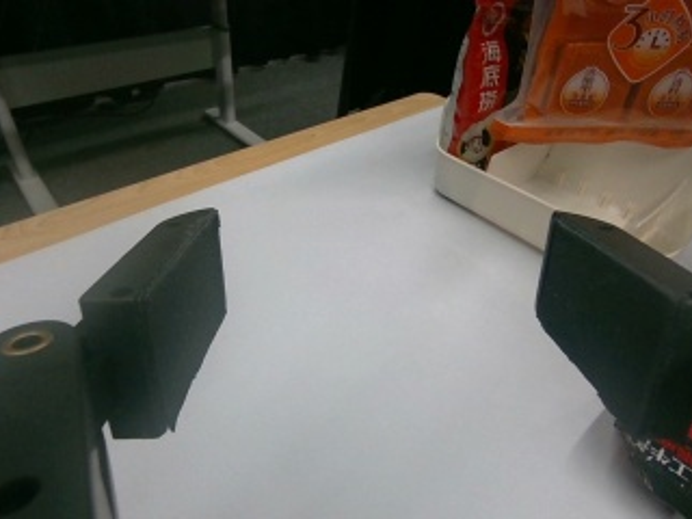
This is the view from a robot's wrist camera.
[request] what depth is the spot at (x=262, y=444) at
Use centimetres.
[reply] 26.2 centimetres
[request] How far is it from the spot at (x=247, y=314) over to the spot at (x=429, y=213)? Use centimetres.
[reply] 20.7 centimetres
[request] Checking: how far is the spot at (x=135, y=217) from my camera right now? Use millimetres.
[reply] 408 millimetres
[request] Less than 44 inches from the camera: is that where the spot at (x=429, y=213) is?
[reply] yes
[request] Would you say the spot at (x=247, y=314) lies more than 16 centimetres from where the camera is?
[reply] yes
